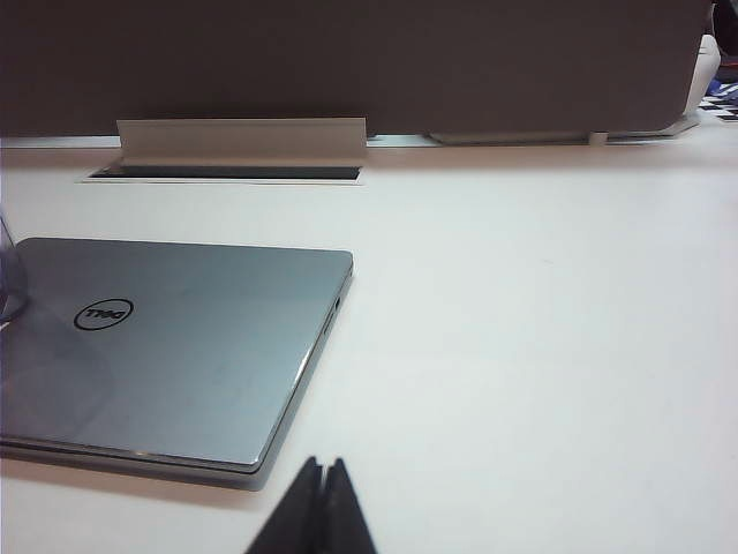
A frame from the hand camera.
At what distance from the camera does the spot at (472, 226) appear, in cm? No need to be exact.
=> Approximately 53 centimetres.
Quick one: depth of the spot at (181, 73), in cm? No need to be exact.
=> It's about 75 centimetres away.
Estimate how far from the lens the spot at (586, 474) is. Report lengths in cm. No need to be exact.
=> Around 27 centimetres.
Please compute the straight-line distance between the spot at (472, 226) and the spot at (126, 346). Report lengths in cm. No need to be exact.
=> It's about 33 centimetres.
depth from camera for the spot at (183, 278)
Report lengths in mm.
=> Close to 426 millimetres.
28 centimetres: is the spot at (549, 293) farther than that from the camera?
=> Yes
